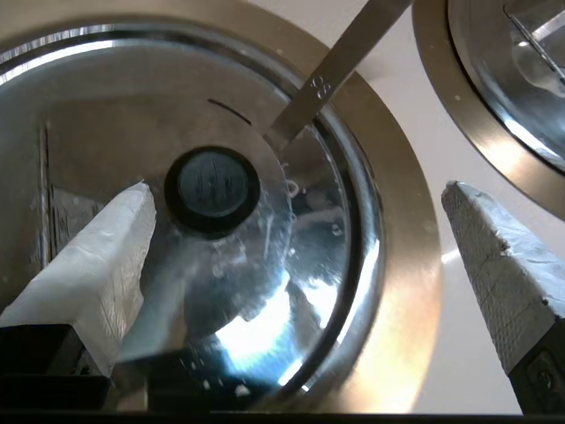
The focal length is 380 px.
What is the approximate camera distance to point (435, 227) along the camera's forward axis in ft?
0.733

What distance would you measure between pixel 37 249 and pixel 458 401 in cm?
21.6

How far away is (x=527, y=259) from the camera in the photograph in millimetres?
91

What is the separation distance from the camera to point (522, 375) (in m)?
0.086

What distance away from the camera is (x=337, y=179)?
219mm

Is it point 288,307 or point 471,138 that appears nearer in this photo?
point 288,307

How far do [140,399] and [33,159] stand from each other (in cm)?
12.6

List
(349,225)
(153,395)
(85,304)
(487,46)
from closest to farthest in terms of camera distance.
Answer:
1. (85,304)
2. (153,395)
3. (349,225)
4. (487,46)

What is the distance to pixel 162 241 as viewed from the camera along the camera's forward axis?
18.5 cm

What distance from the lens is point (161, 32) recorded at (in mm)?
223

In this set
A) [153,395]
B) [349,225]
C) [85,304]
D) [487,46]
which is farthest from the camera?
[487,46]

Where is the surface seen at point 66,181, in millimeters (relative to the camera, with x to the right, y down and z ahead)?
(-107, -15, 184)

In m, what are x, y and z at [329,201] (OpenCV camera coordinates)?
(0.026, -0.006, 0.214)

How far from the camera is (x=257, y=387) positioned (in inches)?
6.74

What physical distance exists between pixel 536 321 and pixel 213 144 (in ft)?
0.547

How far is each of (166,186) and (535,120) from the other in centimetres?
25.6

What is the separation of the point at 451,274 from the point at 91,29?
0.244 metres

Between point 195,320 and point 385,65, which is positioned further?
point 385,65

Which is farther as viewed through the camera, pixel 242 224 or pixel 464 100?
pixel 464 100

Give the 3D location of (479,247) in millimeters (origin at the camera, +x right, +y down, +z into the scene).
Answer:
(54, 10, 106)

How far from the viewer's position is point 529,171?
0.843 ft

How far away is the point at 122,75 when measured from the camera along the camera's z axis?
0.696 feet

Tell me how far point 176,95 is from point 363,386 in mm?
182
